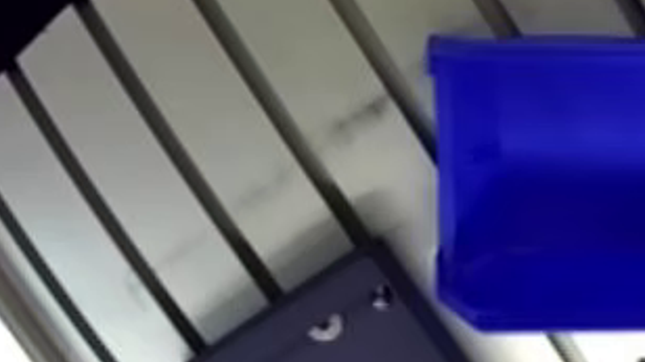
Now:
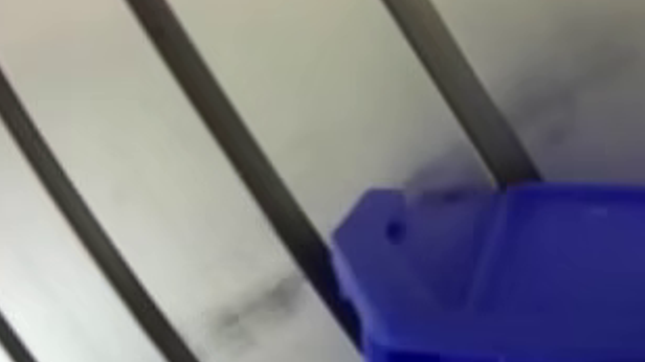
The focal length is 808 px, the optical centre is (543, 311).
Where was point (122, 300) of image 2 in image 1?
[269, 120]
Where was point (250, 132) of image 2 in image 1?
[361, 17]
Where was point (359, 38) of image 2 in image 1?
out of view
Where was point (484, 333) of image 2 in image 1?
[508, 47]
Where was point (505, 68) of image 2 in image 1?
out of view
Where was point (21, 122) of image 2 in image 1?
[211, 14]
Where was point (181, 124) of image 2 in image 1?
[322, 11]
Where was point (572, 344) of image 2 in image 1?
[545, 48]
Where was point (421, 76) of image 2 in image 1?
out of view
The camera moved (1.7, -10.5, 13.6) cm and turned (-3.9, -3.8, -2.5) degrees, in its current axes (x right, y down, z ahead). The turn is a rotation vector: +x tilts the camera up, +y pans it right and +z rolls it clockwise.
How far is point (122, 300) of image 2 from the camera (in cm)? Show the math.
Same point in image 1: (269, 120)
Lens distortion: too large to triangulate
Depth: about 18.7 cm
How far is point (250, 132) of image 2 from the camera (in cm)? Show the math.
Same point in image 1: (361, 17)
Lens distortion: too large to triangulate
Depth: about 17.0 cm
